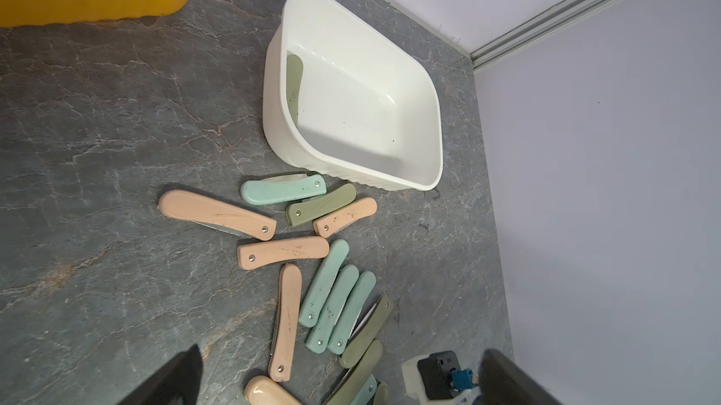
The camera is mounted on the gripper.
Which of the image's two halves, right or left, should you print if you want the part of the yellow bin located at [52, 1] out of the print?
right
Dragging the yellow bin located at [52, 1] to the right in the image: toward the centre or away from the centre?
toward the centre
